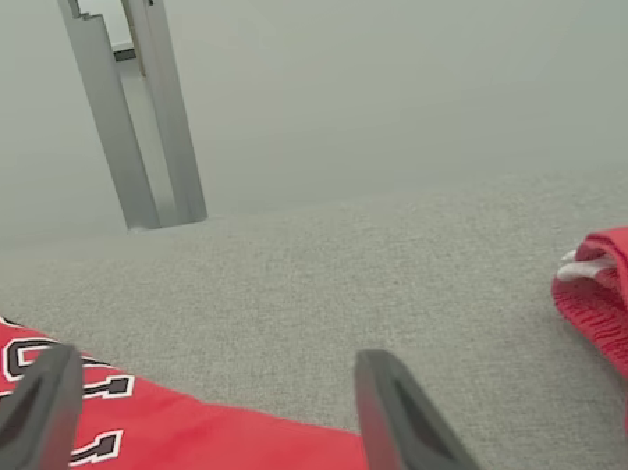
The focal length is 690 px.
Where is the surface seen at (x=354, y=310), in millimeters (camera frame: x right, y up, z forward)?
(19, -36, 326)

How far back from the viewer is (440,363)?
286mm

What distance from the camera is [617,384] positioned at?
10.58 inches

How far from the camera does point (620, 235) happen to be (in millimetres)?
256

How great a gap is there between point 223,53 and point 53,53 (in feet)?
0.562

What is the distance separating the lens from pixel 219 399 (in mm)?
277

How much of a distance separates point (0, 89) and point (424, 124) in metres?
0.438

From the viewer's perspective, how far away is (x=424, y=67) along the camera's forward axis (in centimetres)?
72.1

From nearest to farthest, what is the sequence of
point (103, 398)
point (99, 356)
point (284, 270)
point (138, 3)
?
point (103, 398)
point (99, 356)
point (284, 270)
point (138, 3)

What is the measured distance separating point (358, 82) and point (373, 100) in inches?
0.97

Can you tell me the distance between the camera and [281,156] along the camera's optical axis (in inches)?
29.55

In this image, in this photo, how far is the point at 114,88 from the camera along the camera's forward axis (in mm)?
708

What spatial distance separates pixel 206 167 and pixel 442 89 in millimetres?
249

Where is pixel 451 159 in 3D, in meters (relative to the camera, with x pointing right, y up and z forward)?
(0.140, 0.075, 0.768)

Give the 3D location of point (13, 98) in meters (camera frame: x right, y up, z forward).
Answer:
(-0.313, 0.144, 0.700)

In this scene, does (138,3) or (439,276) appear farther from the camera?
(138,3)

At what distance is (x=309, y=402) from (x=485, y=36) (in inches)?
21.00

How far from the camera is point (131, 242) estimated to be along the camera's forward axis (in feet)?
1.475

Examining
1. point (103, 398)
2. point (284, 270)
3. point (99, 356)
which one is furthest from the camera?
point (284, 270)

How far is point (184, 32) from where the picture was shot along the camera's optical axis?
0.686m

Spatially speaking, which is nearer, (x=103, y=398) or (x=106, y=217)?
(x=103, y=398)

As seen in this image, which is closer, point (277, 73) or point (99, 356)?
point (99, 356)

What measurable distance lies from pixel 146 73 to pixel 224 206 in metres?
0.165
